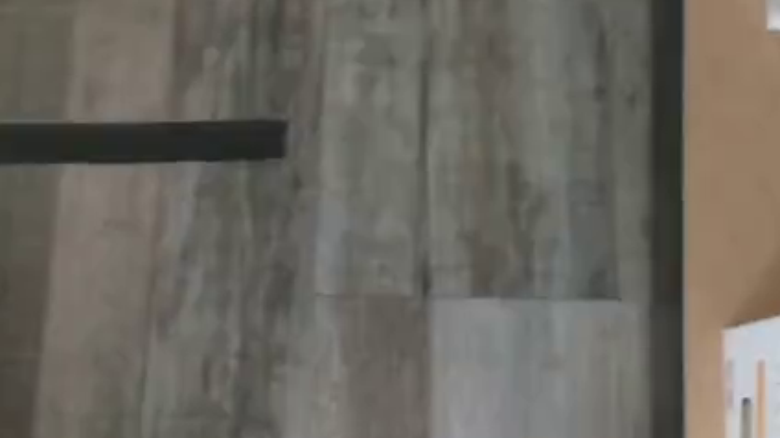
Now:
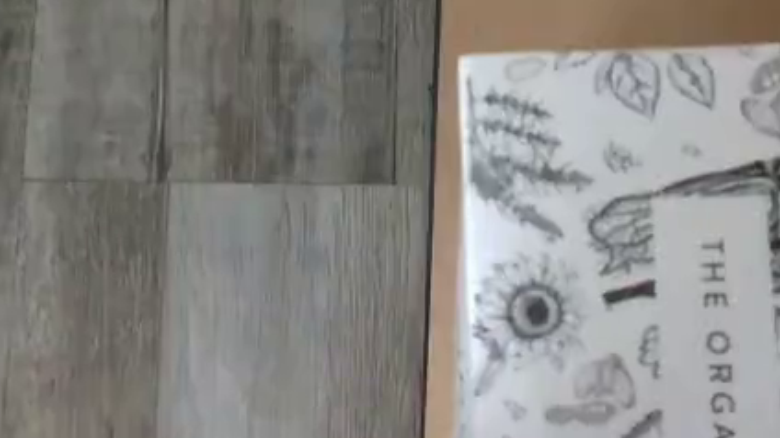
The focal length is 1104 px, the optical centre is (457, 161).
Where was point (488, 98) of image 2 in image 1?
out of view
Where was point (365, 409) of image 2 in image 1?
out of view
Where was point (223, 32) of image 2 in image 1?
[471, 174]
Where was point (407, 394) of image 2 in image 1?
out of view
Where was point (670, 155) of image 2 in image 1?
out of view
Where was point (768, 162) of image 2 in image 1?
out of view
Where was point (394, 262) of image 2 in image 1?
[619, 366]
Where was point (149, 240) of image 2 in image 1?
[417, 346]
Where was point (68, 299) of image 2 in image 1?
[353, 395]
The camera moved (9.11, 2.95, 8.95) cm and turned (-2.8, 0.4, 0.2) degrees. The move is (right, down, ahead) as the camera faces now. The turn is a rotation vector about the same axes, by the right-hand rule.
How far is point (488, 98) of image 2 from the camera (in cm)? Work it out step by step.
Same point in image 1: out of view, so can't triangulate
Depth by eye ≈ 15.0 cm
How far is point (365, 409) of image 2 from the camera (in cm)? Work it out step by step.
Same point in image 1: out of view, so can't triangulate
Depth by eye ≈ 39.3 cm
